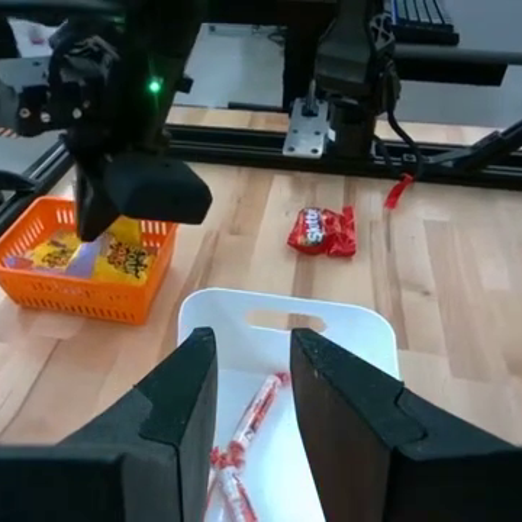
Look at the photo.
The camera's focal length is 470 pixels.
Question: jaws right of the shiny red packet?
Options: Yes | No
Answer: No

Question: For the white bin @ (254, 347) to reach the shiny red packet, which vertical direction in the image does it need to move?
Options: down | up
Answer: up

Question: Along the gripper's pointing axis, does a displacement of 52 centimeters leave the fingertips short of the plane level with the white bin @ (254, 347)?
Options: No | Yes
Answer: No

